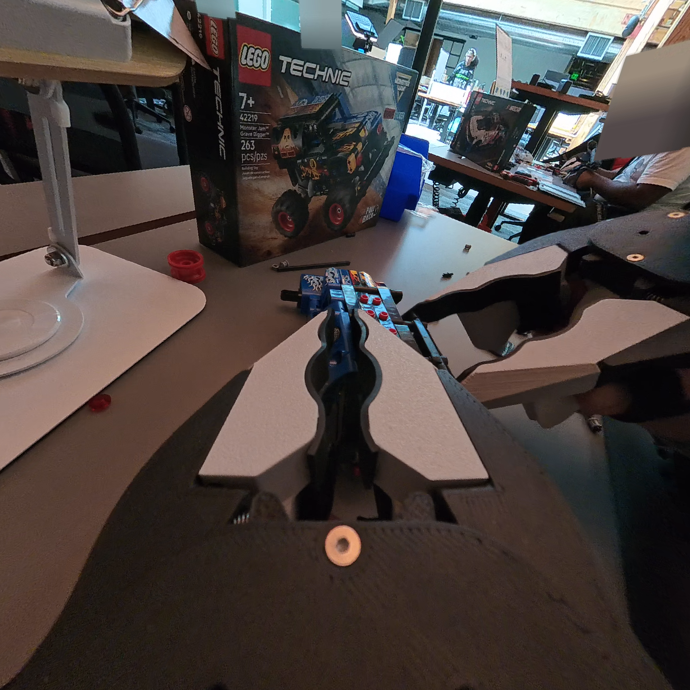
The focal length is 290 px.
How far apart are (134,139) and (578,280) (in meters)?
1.027

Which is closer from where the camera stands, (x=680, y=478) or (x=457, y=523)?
(x=457, y=523)

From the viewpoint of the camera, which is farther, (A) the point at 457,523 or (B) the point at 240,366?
(B) the point at 240,366

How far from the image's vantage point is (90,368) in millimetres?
193

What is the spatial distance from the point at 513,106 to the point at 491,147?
0.526 ft

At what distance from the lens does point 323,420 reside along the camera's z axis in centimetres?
7.7

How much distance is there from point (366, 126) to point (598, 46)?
6.508 metres

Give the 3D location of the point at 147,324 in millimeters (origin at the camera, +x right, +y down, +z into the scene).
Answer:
(-157, -16, 230)

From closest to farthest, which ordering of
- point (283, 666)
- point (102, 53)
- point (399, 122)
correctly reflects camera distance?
point (283, 666)
point (102, 53)
point (399, 122)

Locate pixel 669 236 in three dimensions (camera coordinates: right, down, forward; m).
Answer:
(0.156, -0.052, 0.139)

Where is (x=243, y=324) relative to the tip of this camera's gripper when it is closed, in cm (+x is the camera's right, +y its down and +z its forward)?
(-9.0, -0.2, 10.4)

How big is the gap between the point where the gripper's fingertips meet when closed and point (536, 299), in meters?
0.114

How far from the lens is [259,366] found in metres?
0.097

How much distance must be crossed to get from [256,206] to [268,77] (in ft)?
0.321

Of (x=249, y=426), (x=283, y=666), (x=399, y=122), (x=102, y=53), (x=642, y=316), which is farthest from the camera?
(x=399, y=122)

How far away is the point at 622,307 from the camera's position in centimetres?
12.5

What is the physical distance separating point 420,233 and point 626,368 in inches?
17.21

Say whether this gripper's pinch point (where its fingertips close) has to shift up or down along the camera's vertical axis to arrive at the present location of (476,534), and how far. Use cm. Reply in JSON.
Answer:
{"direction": "down", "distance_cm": 4.9}

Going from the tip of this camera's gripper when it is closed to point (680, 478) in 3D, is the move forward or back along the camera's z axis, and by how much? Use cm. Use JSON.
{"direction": "forward", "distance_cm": 5.3}

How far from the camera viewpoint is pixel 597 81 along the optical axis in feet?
12.793

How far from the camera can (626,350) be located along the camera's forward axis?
0.111m

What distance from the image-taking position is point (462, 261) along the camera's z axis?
0.447m

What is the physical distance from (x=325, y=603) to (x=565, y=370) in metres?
0.120

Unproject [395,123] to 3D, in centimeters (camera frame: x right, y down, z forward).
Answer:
(6.5, -28.5, 37.2)

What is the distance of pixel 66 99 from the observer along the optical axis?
714mm

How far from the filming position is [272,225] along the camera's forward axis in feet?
1.036
